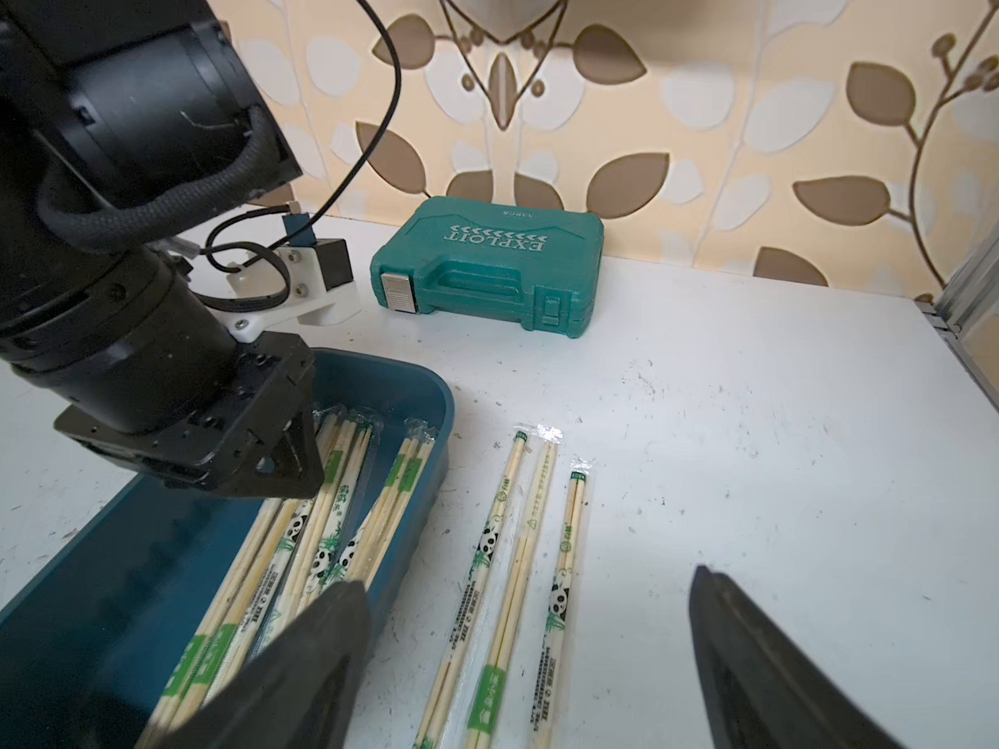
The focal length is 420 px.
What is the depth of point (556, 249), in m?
0.492
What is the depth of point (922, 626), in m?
0.261
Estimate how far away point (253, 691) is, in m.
0.066
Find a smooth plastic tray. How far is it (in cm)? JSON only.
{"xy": [60, 677], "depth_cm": 21.6}
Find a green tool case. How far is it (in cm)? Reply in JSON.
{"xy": [476, 258], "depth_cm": 47.1}
